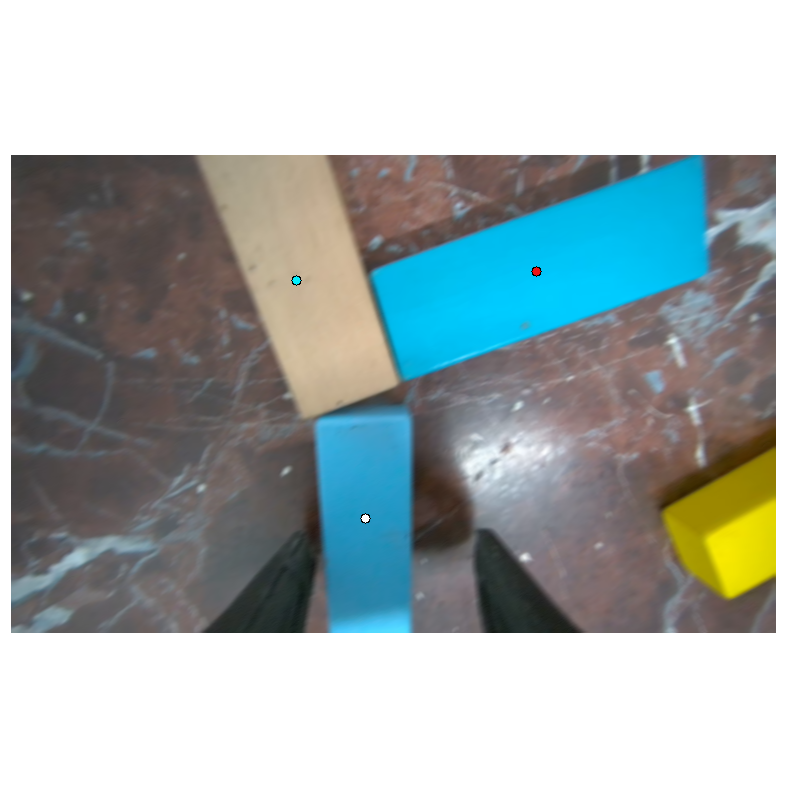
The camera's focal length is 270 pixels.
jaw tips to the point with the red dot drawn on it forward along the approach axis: 16 millimeters
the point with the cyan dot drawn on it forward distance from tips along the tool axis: 13 millimeters
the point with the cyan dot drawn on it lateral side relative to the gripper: Left
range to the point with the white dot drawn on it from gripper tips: 19 millimeters
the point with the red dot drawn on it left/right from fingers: Right by 39 millimeters
